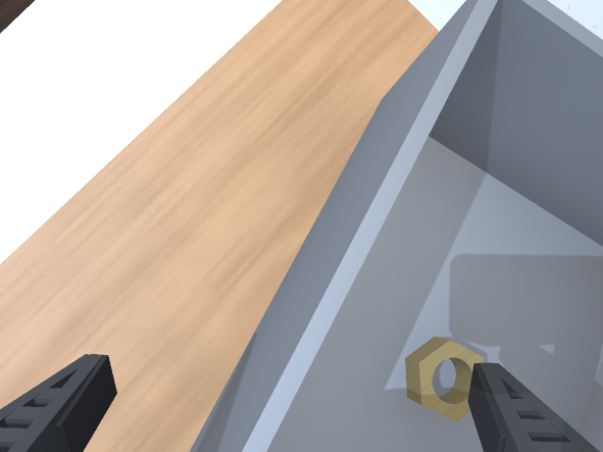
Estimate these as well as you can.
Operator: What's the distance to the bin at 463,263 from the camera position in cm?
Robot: Approximately 19.8 centimetres.
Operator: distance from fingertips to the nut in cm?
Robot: Approximately 8.4 centimetres.
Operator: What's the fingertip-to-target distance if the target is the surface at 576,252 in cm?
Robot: Approximately 15.9 centimetres.
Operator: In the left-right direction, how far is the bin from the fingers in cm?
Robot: 6.1 centimetres right.
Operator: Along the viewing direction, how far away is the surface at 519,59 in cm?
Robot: Approximately 13.8 centimetres.
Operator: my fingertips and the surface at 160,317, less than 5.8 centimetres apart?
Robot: No.
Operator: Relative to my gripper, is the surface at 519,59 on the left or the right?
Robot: Right.
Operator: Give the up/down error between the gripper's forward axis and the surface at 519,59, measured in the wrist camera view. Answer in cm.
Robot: 5.9 centimetres up.
